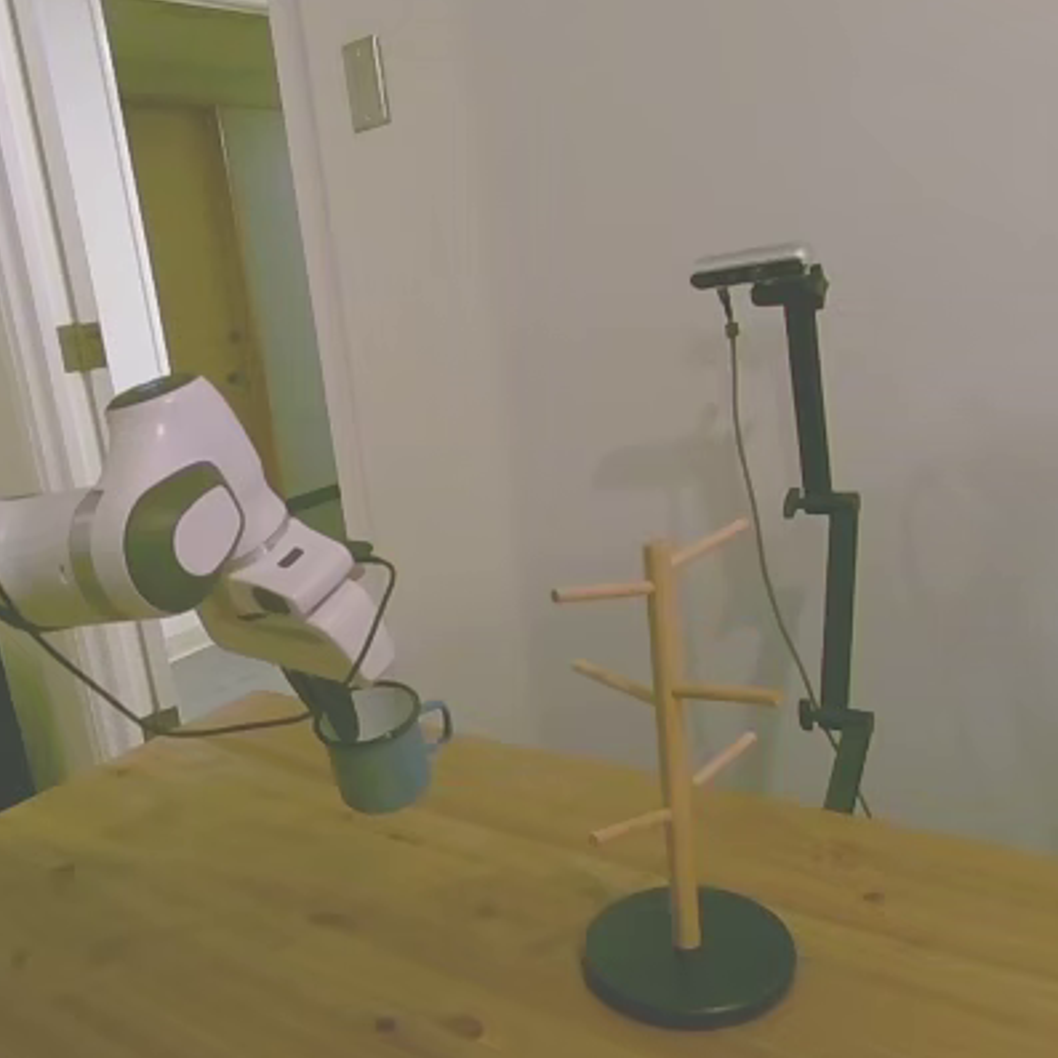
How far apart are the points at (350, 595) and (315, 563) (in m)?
0.035
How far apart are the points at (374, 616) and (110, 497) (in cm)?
21.3
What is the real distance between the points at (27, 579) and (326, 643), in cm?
21.6
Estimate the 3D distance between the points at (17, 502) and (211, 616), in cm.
20.6
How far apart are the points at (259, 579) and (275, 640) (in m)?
0.089
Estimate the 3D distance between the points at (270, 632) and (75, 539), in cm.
20.0
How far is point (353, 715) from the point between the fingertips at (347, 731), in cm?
2.1
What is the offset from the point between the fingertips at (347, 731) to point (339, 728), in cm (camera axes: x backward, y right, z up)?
2.1, -0.5, 0.5
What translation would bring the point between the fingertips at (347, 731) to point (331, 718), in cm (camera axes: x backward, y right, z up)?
2.6, -1.2, 1.5
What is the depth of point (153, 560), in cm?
66.5
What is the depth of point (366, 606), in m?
0.778
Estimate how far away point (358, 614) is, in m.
0.772
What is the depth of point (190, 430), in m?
0.715
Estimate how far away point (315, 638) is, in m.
0.794
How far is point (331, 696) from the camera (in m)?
0.868
